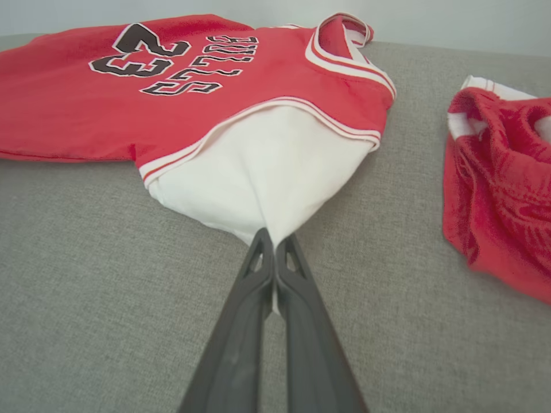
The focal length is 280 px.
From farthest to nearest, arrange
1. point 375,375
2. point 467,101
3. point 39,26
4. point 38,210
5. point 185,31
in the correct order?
point 39,26 → point 185,31 → point 38,210 → point 467,101 → point 375,375

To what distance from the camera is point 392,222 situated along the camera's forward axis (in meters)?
0.158

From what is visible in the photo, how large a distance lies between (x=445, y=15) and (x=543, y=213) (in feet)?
1.200

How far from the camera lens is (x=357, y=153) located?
156 millimetres

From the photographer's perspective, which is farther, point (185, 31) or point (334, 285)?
point (185, 31)

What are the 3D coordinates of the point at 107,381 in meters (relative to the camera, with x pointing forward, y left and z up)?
(0.140, 0.084, -0.088)

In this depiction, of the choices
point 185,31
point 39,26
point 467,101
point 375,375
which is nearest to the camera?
point 375,375

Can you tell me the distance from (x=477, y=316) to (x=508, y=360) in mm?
21

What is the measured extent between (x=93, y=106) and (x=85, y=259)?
5.07 inches

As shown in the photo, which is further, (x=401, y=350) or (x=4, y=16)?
(x=4, y=16)

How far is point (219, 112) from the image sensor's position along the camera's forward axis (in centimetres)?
20.6

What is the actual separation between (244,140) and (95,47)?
0.803 ft

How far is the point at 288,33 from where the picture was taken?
11.57 inches

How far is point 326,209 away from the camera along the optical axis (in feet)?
0.545

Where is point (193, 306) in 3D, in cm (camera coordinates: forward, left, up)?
(14.9, 4.3, -5.2)

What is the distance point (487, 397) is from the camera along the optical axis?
0.114m

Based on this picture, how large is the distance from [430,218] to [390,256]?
34 millimetres

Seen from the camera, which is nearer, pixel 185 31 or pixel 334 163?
pixel 334 163

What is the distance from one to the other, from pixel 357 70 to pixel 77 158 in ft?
0.690

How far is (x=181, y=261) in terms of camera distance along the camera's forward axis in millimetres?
161

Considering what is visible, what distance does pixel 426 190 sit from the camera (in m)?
0.165

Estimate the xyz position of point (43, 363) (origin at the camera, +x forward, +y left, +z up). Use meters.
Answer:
(0.149, 0.125, -0.085)

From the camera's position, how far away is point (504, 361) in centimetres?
11.9
